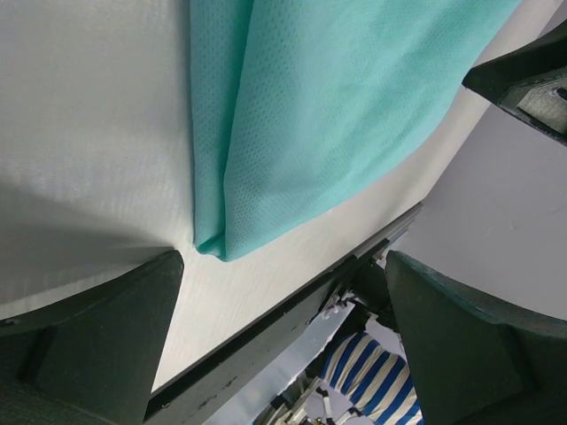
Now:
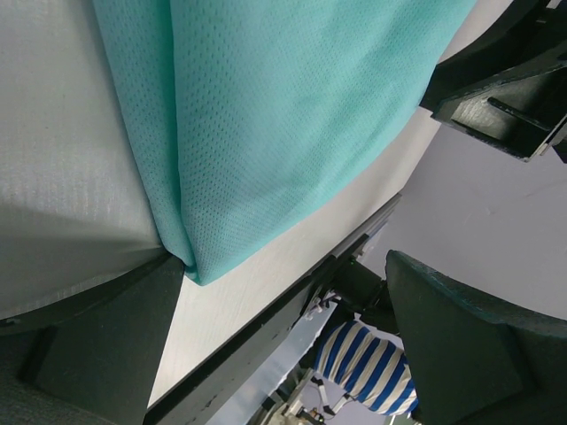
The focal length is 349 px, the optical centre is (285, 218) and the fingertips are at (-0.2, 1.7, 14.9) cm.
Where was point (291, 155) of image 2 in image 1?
[327, 138]
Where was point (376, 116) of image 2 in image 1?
[407, 116]
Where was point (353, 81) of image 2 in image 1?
[389, 79]
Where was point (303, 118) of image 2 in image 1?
[343, 104]
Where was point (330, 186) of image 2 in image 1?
[357, 180]
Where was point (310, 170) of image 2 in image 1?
[341, 159]
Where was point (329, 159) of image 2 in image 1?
[359, 152]
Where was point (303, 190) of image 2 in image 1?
[333, 178]
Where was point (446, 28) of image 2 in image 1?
[480, 39]
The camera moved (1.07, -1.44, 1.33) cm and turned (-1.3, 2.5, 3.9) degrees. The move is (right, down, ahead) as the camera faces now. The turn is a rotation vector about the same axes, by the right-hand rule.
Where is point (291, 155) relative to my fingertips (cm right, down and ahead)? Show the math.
In image 1: (327, 138)
Lens distortion: small
Without the rotation = (327, 138) rotated by (1.3, -2.5, -3.9) degrees = (306, 128)
Disparity in y = 128 - 155 = -27 px
Pixels from centre = 128 - 218 = -90 px
Depth = (focal length * move down - pixels from centre * move ahead) / disparity = (349 * (-1.44) - (-90) * 1.33) / (-27) = (-502.56 - (-119.7)) / (-27) = -382.86 / (-27) = 14.2 cm
Right of the camera = (x - centre x) * depth / focal length = (291 - 285) * 14.2 / 349 = 0.2 cm
Down from the camera = (y - centre y) * depth / focal length = (155 - 218) * 14.2 / 349 = -2.6 cm
From the fingertips = (right, down, depth) - fingertips = (0.2, -2.6, 14.2) - (-0.2, 1.7, 14.9) = (0.4, -4.3, -0.7) cm
Is that point where the fingertips would close? no
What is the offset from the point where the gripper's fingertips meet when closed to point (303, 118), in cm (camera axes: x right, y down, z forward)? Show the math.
In image 1: (343, 104)
Lens distortion: small
Without the rotation = (343, 104) rotated by (1.3, -2.5, -3.9) degrees = (320, 93)
Disparity in y = 93 - 118 = -25 px
Pixels from centre = 93 - 218 = -125 px
Depth = (focal length * move down - pixels from centre * move ahead) / disparity = (349 * (-1.44) - (-125) * 1.33) / (-25) = (-502.56 - (-166.25)) / (-25) = -336.31 / (-25) = 13.5 cm
Right of the camera = (x - centre x) * depth / focal length = (303 - 285) * 13.5 / 349 = 0.7 cm
Down from the camera = (y - centre y) * depth / focal length = (118 - 218) * 13.5 / 349 = -3.9 cm
From the fingertips = (right, down, depth) - fingertips = (0.7, -3.9, 13.5) - (-0.2, 1.7, 14.9) = (0.9, -5.6, -1.4) cm
Is that point where the fingertips would close? no
